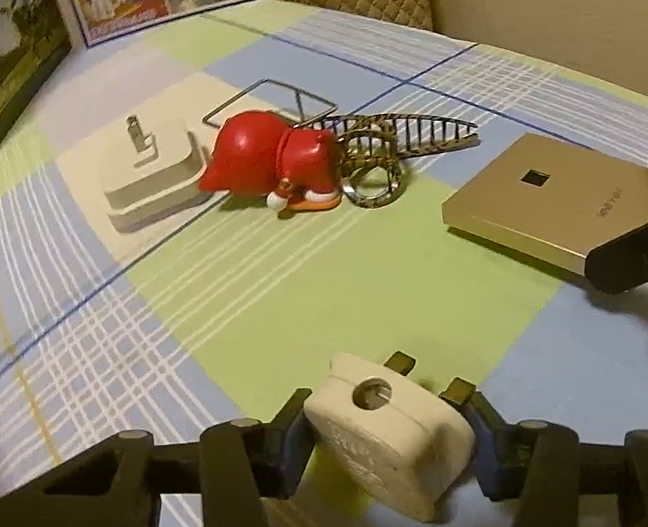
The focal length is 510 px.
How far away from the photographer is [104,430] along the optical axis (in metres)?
0.189

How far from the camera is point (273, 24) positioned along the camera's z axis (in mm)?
464

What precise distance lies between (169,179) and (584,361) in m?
0.220

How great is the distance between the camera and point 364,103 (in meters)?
0.324

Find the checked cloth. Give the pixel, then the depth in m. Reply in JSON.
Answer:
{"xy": [241, 287], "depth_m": 0.230}

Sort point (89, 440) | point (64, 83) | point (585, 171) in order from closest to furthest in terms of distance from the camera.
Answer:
point (89, 440) < point (585, 171) < point (64, 83)

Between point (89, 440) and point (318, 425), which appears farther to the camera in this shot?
point (89, 440)

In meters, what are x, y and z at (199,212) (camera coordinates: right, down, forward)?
(-0.068, -0.028, 0.274)

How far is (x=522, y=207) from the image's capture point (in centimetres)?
20.5

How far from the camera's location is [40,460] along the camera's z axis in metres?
0.183

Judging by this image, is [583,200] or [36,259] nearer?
[583,200]

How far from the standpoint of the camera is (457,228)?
230mm

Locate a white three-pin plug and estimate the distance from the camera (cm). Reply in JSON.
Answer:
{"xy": [391, 444], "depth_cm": 10.8}

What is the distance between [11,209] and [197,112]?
157 mm

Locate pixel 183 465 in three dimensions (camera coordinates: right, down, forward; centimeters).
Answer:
(-2.9, 4.0, 9.5)

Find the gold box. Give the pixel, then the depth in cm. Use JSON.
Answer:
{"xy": [556, 204], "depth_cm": 20.1}

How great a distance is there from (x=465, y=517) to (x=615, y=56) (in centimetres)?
82.4

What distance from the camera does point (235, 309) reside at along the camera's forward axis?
0.728 ft

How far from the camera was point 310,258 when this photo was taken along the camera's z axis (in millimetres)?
234

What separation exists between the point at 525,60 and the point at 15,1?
1.708 ft
